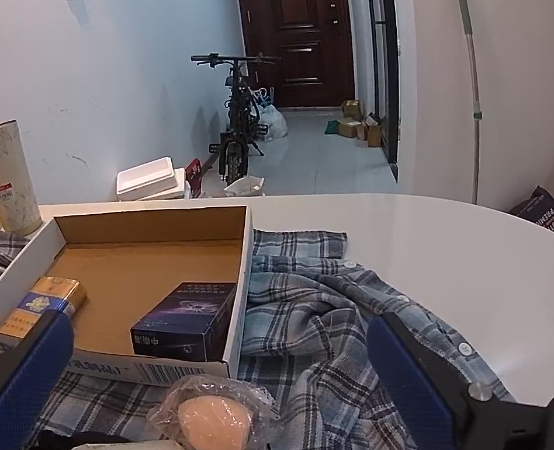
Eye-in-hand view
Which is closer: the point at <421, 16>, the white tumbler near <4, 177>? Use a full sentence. From the camera's viewpoint, the closer of the point at <421, 16> and the white tumbler near <4, 177> is the white tumbler near <4, 177>.
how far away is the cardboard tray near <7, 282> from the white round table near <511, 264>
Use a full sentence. The 3D distance between the white round table near <511, 264> and the cardboard tray near <7, 282> comes to 528 mm.
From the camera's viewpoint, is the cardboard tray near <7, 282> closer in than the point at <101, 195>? yes
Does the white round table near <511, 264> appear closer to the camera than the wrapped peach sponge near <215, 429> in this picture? no
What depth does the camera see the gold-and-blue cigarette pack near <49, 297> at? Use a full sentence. The estimated depth of the gold-and-blue cigarette pack near <49, 297> from the camera is 281 mm.
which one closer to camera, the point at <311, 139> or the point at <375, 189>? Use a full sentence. From the camera's viewpoint, the closer of the point at <311, 139> and the point at <375, 189> is the point at <375, 189>.
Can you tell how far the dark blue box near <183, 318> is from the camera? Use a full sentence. The dark blue box near <183, 318> sits 224 mm from the camera.
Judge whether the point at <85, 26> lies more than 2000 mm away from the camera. no
